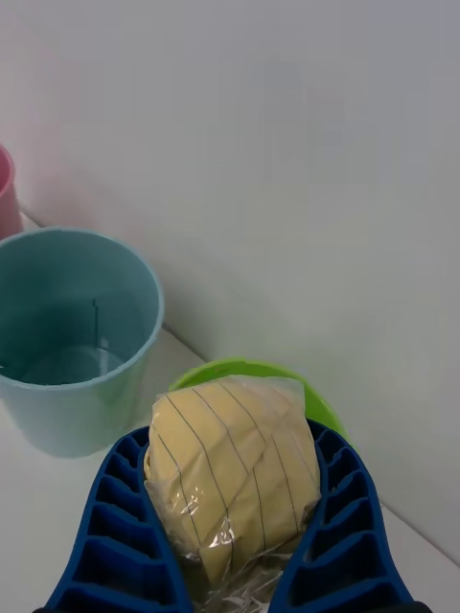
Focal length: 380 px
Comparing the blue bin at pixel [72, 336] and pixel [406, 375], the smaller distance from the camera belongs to pixel [406, 375].
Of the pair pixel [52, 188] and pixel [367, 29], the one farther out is pixel [52, 188].
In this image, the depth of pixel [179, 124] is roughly 363 mm.
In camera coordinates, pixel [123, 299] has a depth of 424 mm.
